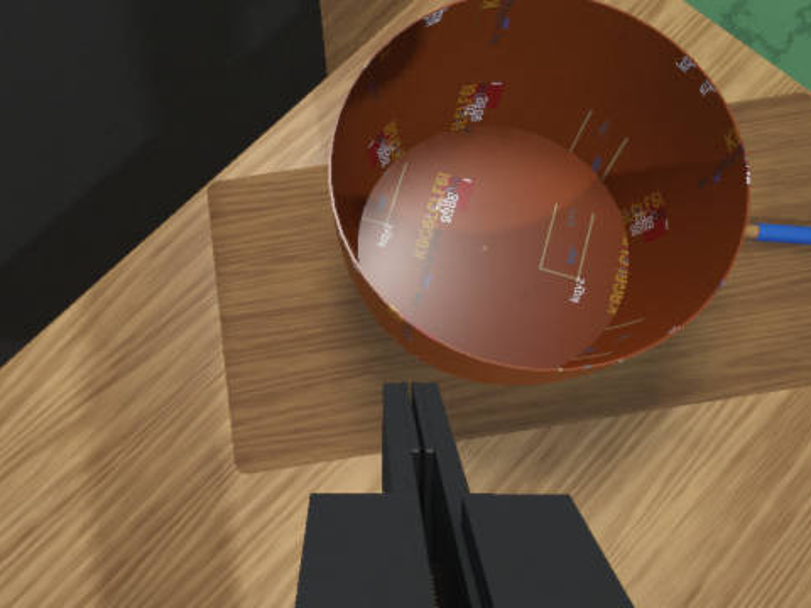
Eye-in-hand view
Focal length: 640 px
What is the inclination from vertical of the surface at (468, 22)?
~1°
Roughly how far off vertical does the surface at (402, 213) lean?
~90°
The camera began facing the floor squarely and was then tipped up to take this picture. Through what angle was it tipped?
~15°
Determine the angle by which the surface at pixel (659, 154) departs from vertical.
~5°
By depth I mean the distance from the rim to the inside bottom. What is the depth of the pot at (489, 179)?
~128 mm
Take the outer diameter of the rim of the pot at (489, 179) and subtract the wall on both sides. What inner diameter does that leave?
~223 mm
